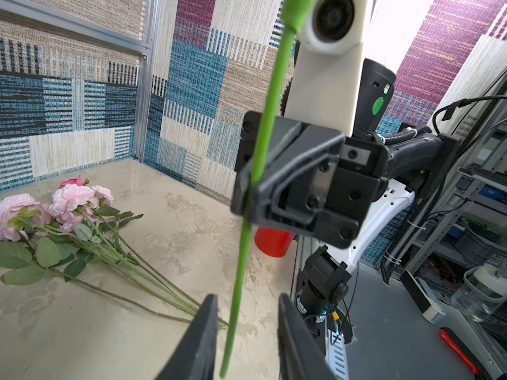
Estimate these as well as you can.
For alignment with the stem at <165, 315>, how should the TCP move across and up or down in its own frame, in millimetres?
152 millimetres left / 286 millimetres down

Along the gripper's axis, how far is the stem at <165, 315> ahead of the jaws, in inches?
About 7.2 inches

